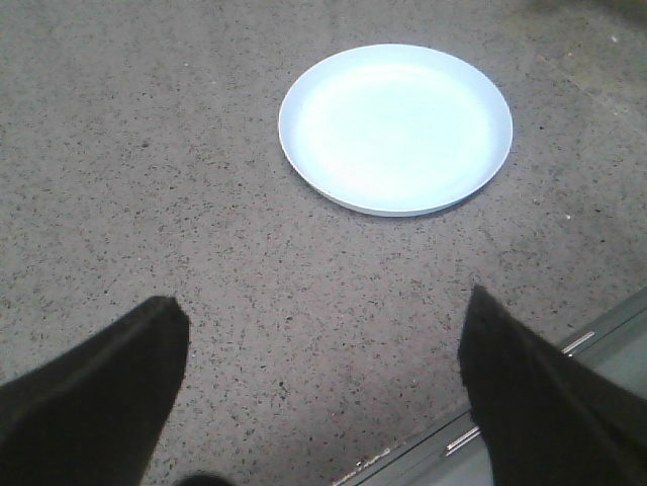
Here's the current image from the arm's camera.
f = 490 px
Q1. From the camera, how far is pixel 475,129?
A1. 39.9 cm

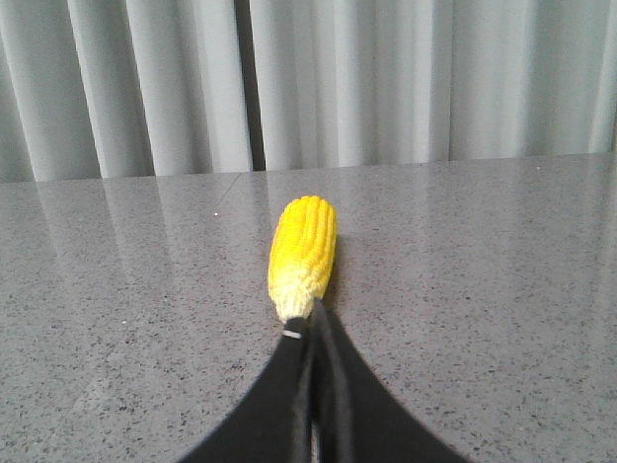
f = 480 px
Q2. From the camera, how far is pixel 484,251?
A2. 42.0 cm

